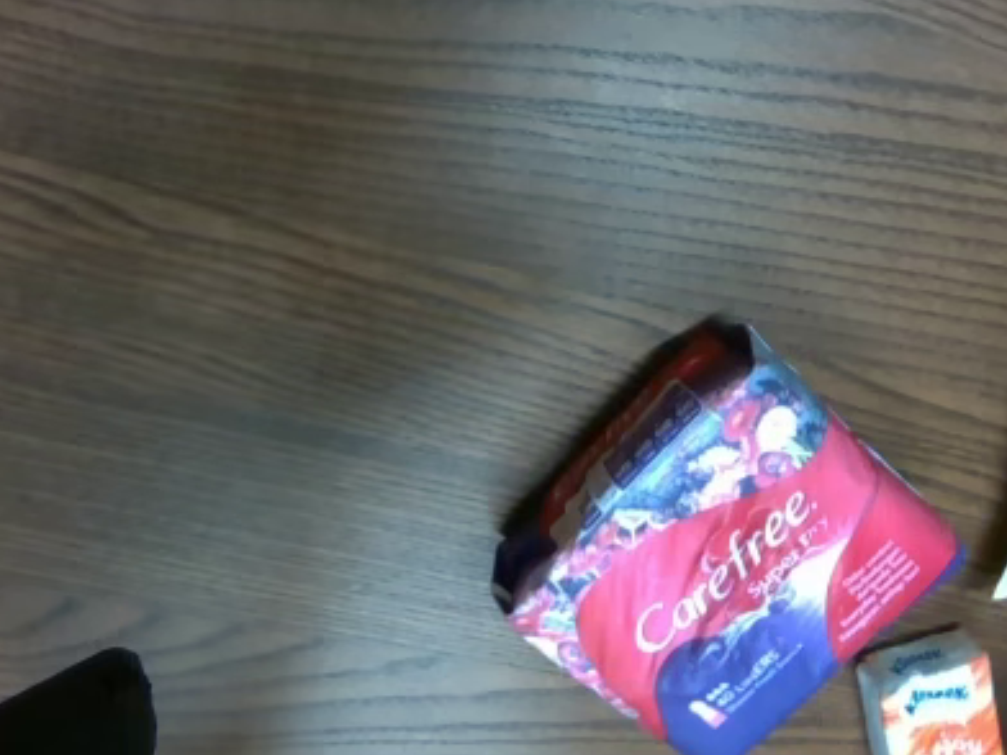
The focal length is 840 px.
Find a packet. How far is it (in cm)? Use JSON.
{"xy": [728, 543], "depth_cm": 27.6}
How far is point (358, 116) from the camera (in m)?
0.275
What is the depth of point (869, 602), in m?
0.295
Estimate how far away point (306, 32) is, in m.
0.264
